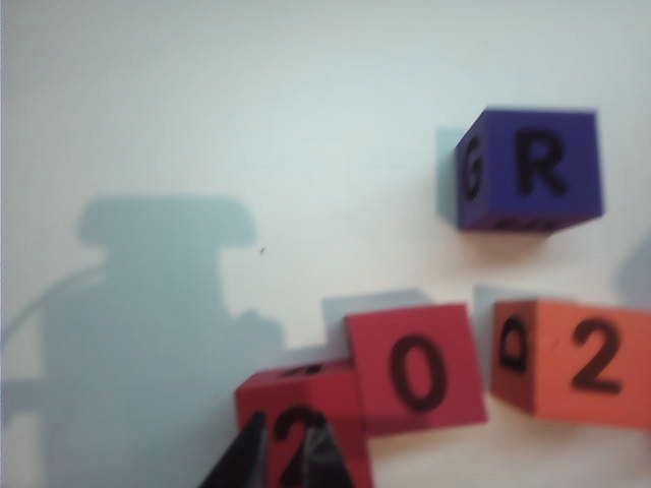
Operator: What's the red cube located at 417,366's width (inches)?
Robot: Approx. 1.9 in
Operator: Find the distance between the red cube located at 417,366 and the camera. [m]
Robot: Approx. 0.190 m
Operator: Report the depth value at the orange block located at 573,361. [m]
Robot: Approx. 0.191 m
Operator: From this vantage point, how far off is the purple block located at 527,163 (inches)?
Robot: Approx. 8.0 in
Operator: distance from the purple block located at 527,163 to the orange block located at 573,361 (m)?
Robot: Approx. 0.086 m
